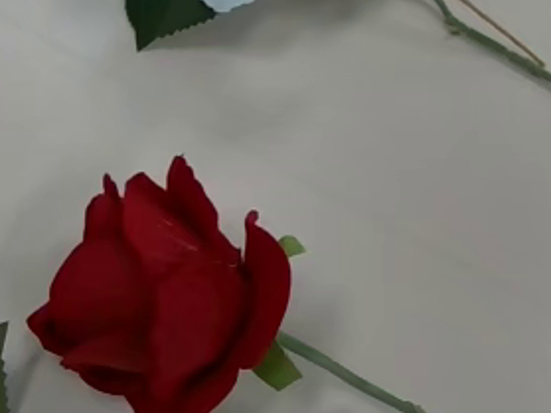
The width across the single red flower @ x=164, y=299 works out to 7 cm.
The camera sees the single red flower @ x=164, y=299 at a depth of 24 cm.
